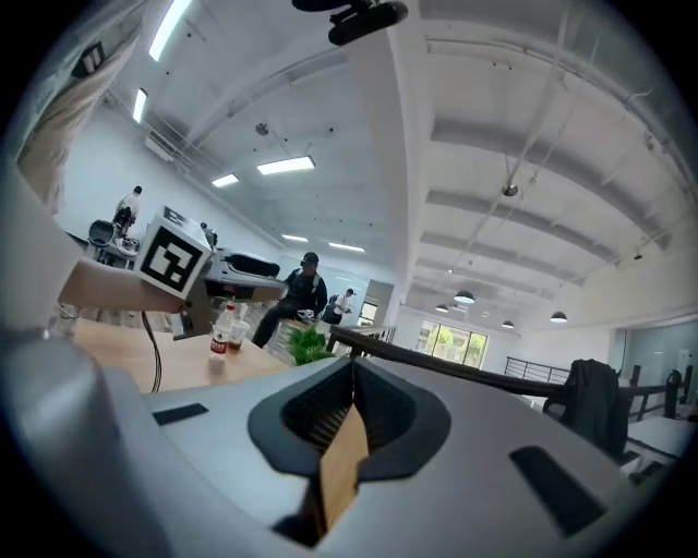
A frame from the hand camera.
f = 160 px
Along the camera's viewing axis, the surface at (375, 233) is 17.8 ft out.
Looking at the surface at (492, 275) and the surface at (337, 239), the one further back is the surface at (337, 239).
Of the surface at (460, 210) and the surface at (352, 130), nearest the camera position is the surface at (352, 130).
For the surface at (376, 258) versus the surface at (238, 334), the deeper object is the surface at (376, 258).
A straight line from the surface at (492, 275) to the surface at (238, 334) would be 22.3 ft long.
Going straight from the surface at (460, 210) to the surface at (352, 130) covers 8.8 ft.
